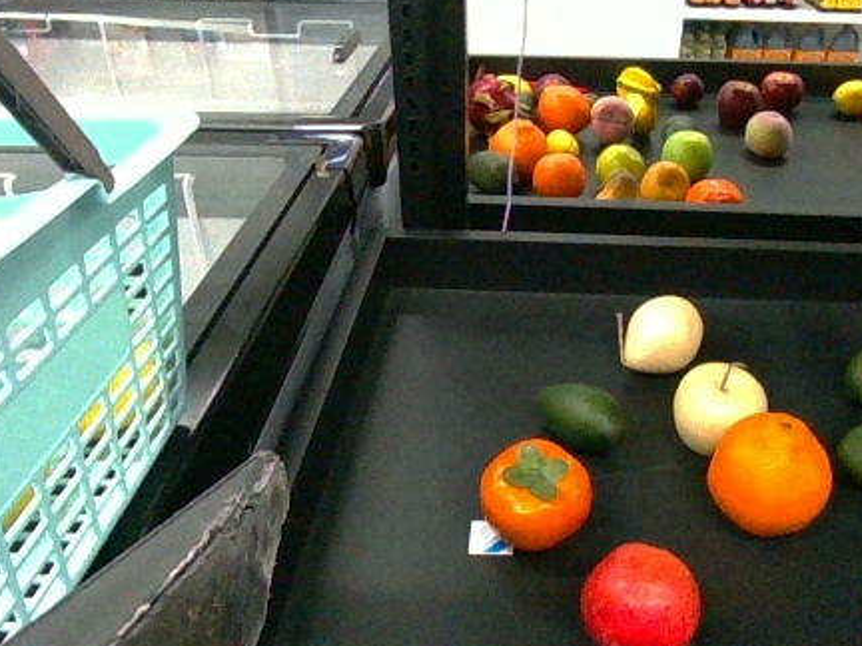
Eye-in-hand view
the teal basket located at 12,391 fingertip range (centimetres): 30
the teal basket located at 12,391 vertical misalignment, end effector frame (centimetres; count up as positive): -11
